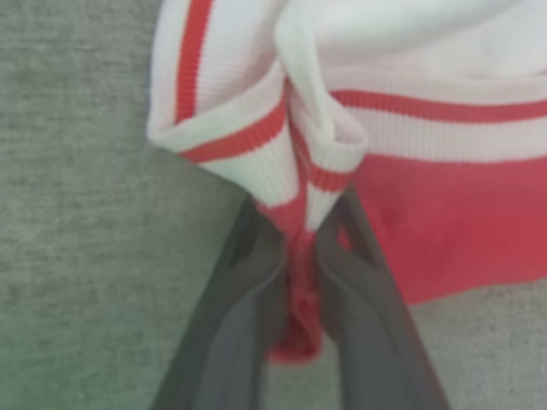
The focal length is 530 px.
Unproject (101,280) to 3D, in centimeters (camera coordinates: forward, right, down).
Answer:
(9.6, -2.9, 1.3)

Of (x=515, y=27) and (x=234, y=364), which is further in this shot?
(x=515, y=27)

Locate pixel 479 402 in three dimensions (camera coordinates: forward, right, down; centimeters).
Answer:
(12.7, 4.9, 4.7)

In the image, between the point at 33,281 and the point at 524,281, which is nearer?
the point at 33,281

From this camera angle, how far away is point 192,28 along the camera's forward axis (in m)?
0.091

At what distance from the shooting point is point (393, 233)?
0.107m

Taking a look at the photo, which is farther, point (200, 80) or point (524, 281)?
point (524, 281)

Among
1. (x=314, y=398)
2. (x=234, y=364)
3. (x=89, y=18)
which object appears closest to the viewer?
(x=234, y=364)

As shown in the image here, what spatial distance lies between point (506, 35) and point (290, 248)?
0.061 m

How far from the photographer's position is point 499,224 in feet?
0.372

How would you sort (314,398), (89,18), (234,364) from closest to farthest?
(234,364), (89,18), (314,398)

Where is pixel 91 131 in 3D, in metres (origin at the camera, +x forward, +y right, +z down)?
(0.093, -0.031, -0.013)

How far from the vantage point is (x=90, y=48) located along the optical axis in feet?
0.298

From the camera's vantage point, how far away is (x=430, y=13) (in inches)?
3.57

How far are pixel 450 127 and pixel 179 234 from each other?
0.055 metres

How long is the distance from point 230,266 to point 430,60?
5.4 cm

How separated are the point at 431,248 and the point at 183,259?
50mm

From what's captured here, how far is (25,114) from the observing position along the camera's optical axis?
9.0cm

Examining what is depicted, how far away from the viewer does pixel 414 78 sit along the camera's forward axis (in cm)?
9.8

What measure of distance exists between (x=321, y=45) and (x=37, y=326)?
67mm

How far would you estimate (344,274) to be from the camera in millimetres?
78

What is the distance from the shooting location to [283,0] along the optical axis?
9.2 centimetres

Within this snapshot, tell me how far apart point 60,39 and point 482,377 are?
114 mm
